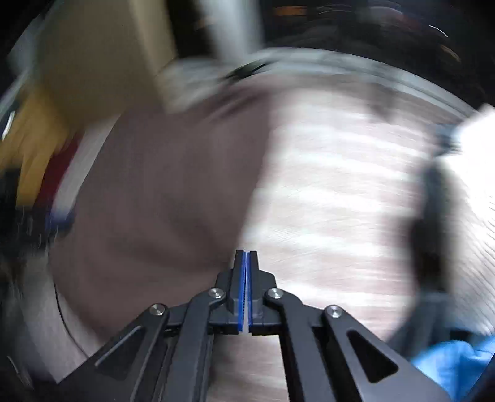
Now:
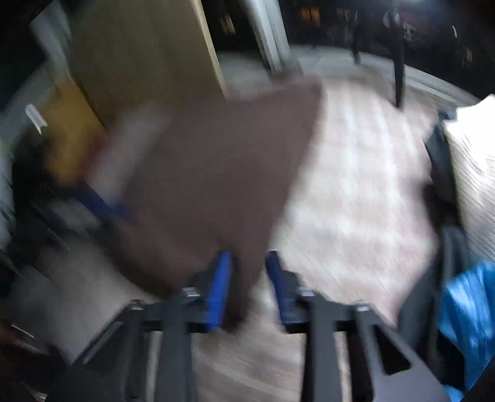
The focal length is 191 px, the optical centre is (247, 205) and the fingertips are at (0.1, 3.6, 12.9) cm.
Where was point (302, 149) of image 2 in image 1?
[255, 169]
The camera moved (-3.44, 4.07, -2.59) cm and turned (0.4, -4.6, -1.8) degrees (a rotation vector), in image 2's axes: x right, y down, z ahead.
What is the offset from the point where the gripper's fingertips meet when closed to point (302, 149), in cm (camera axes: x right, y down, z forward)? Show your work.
In image 1: (255, 169)
Lens distortion: too large to triangulate
Estimated depth ≈ 18.9 cm
Right of the camera ≈ 5.8 cm
Down from the camera ≈ -5.9 cm
Offset = (right, down, depth) - fingertips = (5.8, -5.9, 18.9) - (0.1, 3.6, 12.9) = (5.7, -9.5, 6.0) cm
Is that point where the fingertips would close? no
